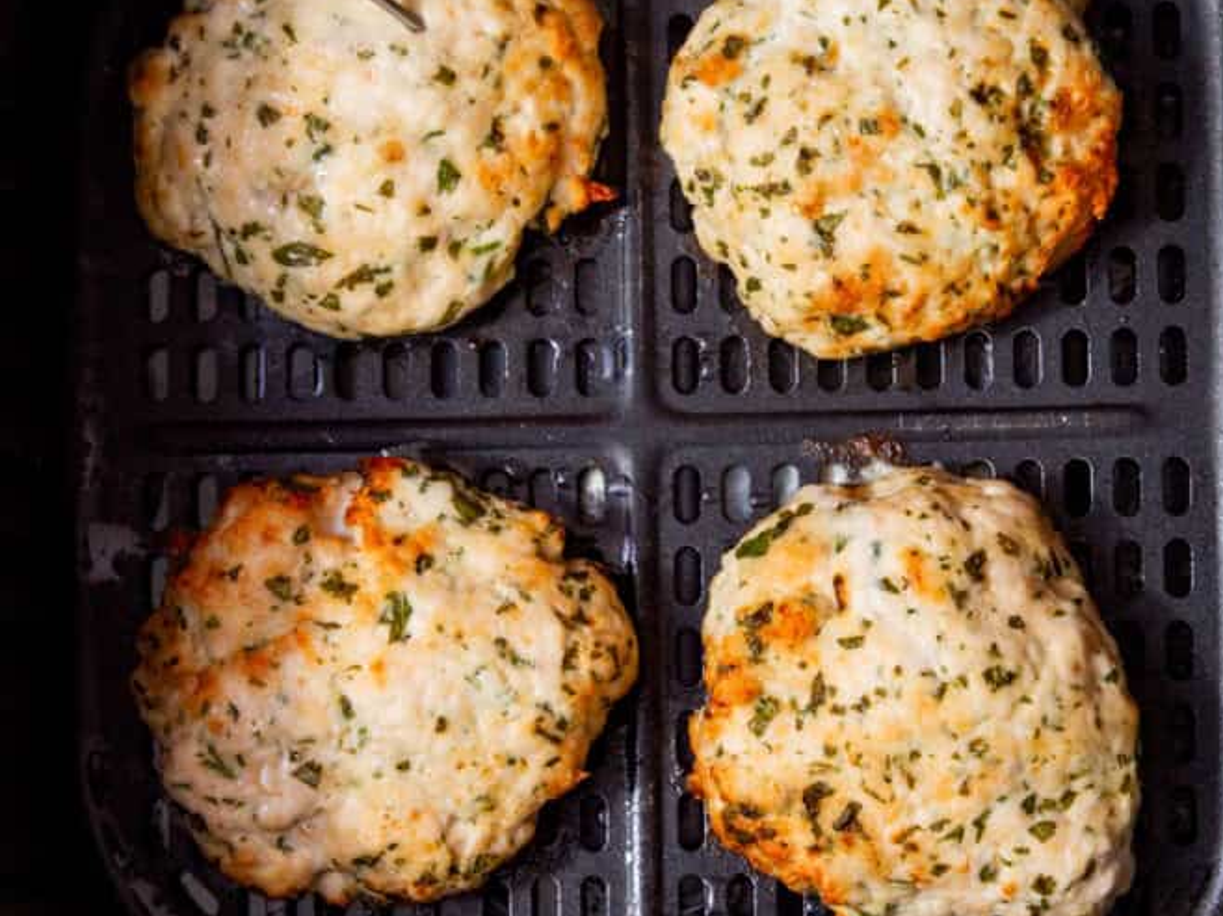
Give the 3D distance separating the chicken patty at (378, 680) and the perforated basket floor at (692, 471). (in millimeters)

71 millimeters

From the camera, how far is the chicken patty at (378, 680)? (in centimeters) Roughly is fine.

52 centimeters

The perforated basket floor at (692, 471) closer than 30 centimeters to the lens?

no

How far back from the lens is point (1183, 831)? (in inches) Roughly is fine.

21 inches

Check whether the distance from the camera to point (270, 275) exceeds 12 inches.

yes

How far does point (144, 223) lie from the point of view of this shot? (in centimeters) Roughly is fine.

55 centimeters

